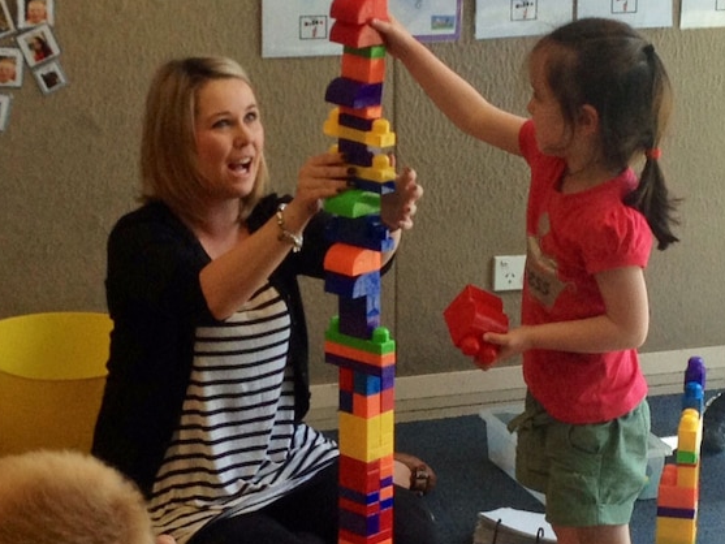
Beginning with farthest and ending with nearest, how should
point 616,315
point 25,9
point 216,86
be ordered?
point 25,9, point 216,86, point 616,315

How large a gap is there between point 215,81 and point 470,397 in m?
1.26

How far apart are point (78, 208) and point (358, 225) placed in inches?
40.9

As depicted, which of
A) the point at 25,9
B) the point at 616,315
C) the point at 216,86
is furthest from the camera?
the point at 25,9

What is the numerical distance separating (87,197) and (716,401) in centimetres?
139

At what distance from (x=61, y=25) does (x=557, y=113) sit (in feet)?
4.08

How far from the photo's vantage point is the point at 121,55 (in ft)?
9.29

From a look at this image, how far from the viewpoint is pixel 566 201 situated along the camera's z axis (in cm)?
193

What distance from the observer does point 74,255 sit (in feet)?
9.53

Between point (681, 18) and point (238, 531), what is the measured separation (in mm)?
1595

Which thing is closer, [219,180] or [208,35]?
[219,180]

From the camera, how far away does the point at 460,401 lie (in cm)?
325

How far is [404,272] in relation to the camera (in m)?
3.13

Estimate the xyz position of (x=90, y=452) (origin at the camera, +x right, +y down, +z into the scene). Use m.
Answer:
(-0.49, 0.32, 2.54)

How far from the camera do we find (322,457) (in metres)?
2.50

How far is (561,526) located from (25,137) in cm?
138

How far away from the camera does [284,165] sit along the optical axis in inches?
118

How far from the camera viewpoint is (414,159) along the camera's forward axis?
307cm

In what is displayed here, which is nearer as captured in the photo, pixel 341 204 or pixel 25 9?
pixel 341 204

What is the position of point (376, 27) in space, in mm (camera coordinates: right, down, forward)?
(20, -338, 1989)

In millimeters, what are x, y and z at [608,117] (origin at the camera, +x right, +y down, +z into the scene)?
(324, -203, 1892)

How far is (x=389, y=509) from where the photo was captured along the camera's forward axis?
219cm

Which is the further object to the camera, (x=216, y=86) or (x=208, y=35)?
(x=208, y=35)
